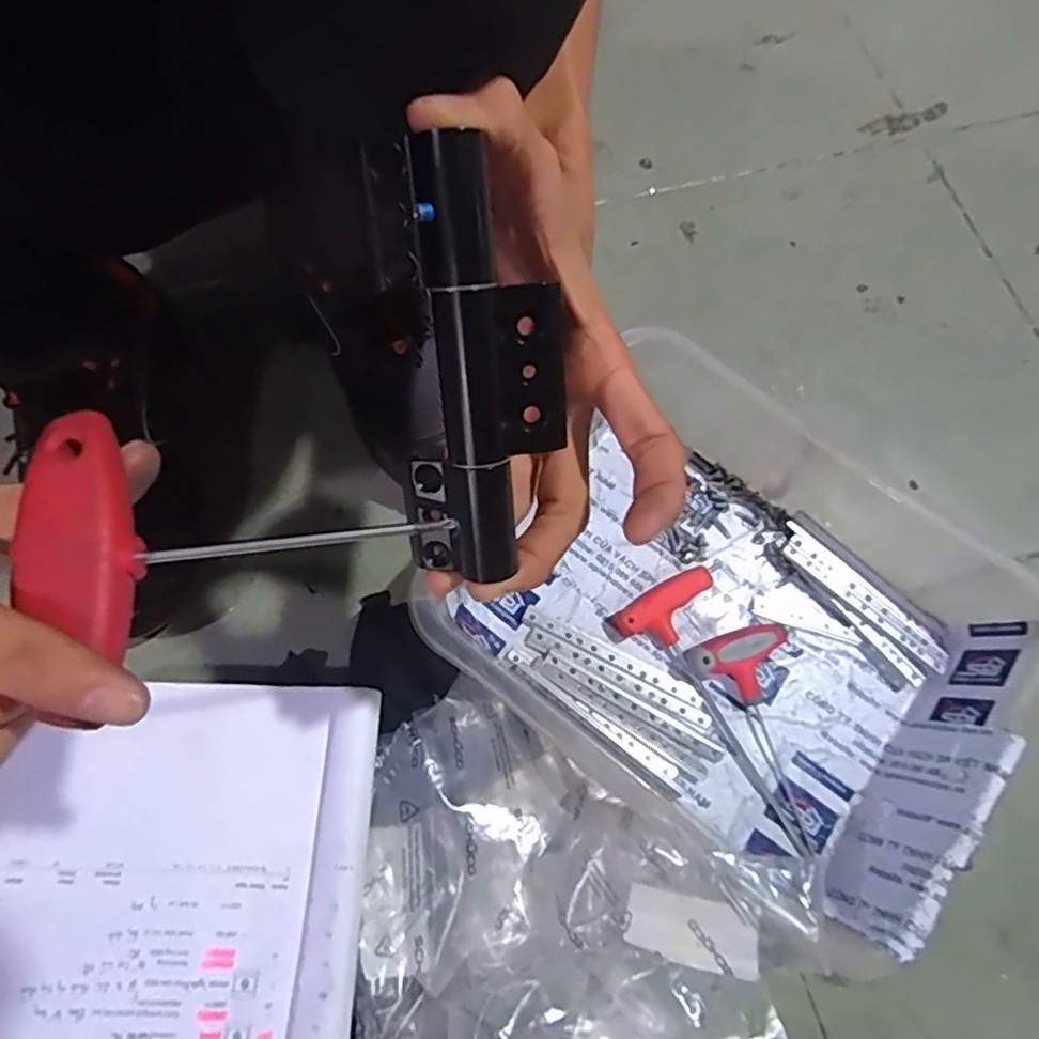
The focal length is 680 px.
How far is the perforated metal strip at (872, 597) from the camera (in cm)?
49.5
